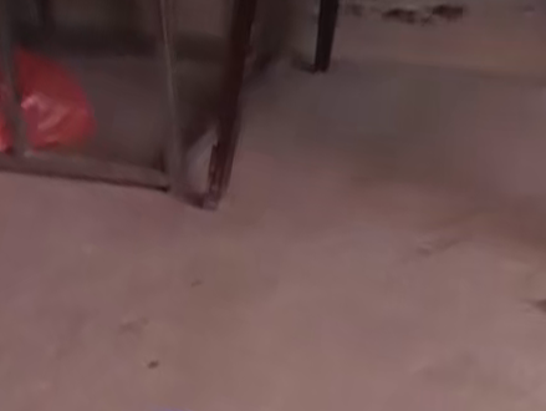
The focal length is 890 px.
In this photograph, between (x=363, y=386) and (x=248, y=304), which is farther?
(x=248, y=304)

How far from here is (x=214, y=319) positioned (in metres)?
1.195

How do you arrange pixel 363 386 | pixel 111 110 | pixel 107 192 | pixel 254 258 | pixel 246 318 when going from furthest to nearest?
pixel 111 110
pixel 107 192
pixel 254 258
pixel 246 318
pixel 363 386

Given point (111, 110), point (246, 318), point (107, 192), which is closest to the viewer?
point (246, 318)

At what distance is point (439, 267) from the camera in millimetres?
1316

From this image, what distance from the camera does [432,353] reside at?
1.157m

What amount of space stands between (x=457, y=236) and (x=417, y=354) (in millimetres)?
273

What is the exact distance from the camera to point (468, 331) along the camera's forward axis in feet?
3.924

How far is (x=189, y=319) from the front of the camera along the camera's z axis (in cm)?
120.0

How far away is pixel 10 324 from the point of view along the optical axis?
1.243 m

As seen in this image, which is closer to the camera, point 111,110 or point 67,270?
point 67,270

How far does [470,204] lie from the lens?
148.5 cm

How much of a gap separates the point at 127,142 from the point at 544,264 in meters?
0.828

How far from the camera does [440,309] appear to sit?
1.234 metres

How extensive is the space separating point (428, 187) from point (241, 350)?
55.2cm

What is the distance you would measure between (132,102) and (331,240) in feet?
1.861

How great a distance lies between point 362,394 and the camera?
108.3cm

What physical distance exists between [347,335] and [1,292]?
513mm

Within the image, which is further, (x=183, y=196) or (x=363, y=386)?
(x=183, y=196)

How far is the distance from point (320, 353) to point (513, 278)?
32.9 centimetres

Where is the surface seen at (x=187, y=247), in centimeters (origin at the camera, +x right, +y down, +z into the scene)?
(-12.9, 6.3, 134.3)

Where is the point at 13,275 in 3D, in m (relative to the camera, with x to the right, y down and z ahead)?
(-0.392, 0.106, 1.331)

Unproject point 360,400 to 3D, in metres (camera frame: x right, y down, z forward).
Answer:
(0.103, 0.230, 1.076)
